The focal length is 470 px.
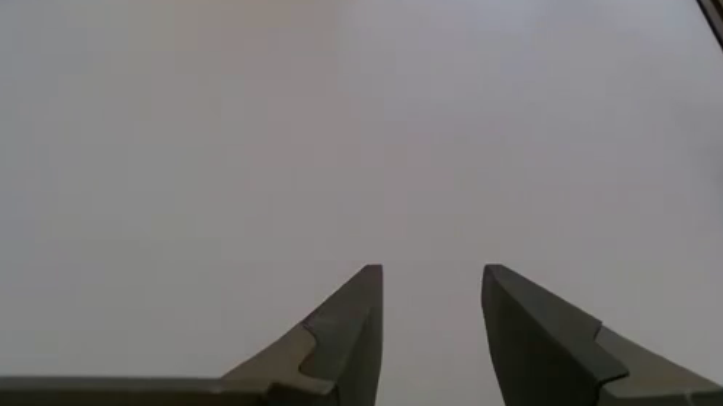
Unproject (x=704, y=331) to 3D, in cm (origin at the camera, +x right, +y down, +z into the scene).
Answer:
(13.2, 4.9, 17.2)

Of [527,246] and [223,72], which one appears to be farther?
[223,72]

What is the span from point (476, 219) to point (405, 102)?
0.237 ft

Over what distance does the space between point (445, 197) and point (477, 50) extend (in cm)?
10.5

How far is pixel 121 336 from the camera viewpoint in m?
0.16

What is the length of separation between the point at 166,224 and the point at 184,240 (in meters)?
0.01

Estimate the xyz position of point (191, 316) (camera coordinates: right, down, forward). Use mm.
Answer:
(-59, 39, 167)

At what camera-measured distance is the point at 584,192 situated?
0.21 meters

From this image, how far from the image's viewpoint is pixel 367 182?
0.667ft

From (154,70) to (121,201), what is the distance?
0.08m

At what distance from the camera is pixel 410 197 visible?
20.0 cm

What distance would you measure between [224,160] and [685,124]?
0.23 metres

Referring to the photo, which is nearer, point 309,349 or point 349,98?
point 309,349

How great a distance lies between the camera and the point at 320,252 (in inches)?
7.21

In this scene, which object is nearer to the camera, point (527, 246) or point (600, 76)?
point (527, 246)

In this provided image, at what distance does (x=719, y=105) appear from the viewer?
0.24m

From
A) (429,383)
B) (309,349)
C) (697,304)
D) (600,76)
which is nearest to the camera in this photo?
(309,349)

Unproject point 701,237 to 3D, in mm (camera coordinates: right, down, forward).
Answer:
(149, 15, 196)

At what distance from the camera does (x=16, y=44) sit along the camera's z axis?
0.24 m

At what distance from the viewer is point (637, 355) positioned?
63mm

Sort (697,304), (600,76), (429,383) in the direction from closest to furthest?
(429,383), (697,304), (600,76)

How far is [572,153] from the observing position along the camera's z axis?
219 mm

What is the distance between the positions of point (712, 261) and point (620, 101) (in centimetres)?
9.5
